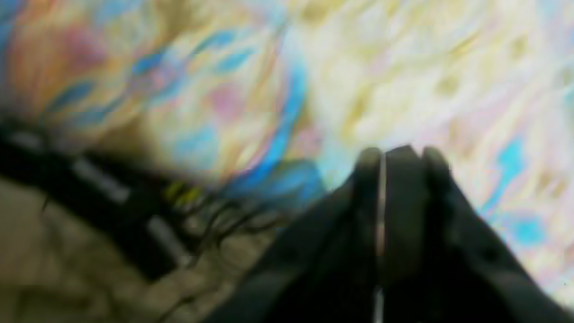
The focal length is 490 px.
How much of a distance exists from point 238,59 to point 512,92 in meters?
0.10

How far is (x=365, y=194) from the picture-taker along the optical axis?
0.10 m

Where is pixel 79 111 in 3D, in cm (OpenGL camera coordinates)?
(-6.1, 1.4, -16.9)

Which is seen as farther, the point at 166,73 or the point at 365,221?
the point at 166,73

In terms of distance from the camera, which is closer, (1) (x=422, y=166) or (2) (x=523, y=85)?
(1) (x=422, y=166)

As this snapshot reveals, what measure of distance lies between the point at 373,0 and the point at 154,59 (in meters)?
0.07

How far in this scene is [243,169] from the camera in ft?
0.56

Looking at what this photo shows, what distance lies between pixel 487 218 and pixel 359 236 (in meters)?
0.10

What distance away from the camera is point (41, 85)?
16.8cm

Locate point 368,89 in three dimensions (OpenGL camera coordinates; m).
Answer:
(0.028, 0.024, -0.168)

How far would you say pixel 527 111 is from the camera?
0.556 ft

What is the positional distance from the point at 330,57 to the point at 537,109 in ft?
0.26

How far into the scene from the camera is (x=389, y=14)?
0.17 metres

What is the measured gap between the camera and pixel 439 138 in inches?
6.68

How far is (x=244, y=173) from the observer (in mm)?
171

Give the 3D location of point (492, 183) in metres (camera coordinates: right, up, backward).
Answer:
(0.076, -0.008, -0.171)

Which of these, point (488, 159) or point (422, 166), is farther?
point (488, 159)

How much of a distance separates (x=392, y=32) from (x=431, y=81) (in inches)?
0.82

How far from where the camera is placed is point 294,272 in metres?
0.08

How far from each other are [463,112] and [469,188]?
28 millimetres

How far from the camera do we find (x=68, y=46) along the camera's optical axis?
0.17 m
